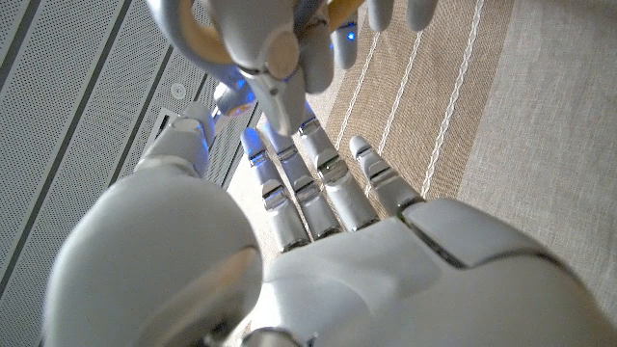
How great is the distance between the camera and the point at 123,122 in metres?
1.004

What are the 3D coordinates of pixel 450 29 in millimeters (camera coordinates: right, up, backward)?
(324, 303, -473)

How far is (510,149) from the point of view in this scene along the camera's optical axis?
1.234ft

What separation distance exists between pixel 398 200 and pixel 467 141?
40.0 centimetres

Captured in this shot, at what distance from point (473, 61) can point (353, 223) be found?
0.511 meters

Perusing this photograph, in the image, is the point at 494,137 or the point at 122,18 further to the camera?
the point at 122,18

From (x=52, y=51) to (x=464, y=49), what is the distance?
132.2cm

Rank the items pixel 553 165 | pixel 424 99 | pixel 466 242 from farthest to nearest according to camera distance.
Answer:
pixel 424 99, pixel 553 165, pixel 466 242

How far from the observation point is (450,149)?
42.3 centimetres

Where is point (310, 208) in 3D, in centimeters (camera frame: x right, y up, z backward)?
(0.5, -1.7, -13.7)

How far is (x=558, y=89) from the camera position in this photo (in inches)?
14.14

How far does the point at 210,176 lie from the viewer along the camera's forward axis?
4.629 feet

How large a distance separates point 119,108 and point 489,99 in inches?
52.35

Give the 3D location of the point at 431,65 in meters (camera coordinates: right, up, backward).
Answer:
(0.285, 0.234, -0.478)

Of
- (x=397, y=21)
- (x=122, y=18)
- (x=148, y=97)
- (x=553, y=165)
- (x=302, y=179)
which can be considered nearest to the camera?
(x=302, y=179)

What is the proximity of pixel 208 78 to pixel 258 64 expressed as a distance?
136.8cm

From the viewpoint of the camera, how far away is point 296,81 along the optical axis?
7.6cm

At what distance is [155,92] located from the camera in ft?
3.481

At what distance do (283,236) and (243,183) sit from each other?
1.893ft

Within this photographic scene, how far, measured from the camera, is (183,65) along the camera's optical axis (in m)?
1.114

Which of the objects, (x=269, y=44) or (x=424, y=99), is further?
(x=424, y=99)

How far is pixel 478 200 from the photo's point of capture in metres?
0.385

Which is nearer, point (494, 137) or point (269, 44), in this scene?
point (269, 44)
